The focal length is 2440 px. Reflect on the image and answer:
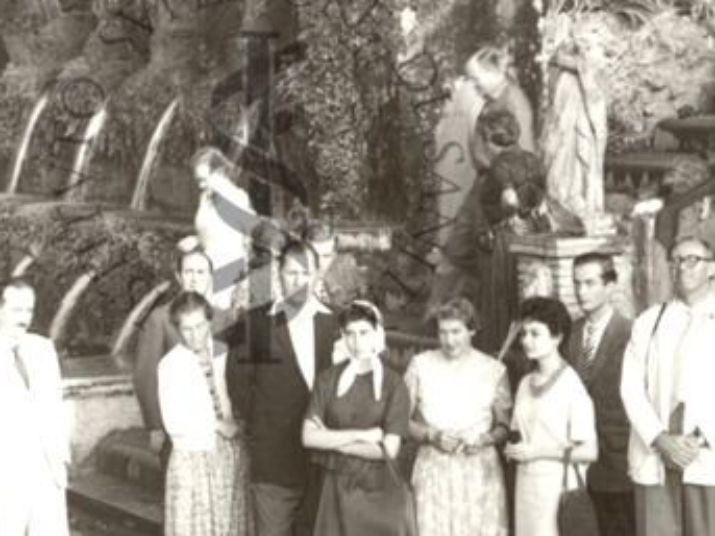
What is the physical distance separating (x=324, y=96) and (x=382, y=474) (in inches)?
194

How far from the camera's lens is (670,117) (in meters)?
16.6

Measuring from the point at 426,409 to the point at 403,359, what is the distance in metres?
2.05

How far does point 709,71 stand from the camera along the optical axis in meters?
17.2

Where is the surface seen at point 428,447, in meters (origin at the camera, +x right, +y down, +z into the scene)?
(0.28, 0.72, 9.85)

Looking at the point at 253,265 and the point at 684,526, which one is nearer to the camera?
the point at 684,526

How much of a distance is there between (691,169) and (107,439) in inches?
155

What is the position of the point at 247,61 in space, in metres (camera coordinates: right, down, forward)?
(-0.83, -1.56, 18.32)

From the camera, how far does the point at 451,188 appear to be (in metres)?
13.3

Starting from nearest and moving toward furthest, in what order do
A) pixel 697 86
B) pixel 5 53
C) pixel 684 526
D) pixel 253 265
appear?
pixel 684 526, pixel 253 265, pixel 697 86, pixel 5 53

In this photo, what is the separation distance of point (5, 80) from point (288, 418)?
13.0 metres

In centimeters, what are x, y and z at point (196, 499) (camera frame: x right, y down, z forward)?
(-70, 100, 1057)

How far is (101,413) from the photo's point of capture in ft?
46.5

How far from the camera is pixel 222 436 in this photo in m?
10.6

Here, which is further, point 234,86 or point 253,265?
point 234,86

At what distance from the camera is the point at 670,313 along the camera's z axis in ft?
31.5

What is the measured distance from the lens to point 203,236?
12342 millimetres

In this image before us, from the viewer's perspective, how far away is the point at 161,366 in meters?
10.6

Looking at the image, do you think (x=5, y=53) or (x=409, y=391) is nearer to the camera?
(x=409, y=391)

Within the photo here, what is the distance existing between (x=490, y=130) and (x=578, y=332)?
2.34 m

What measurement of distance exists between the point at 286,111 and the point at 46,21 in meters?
9.28

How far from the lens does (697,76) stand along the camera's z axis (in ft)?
56.1

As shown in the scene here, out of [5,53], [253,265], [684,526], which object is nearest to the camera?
[684,526]
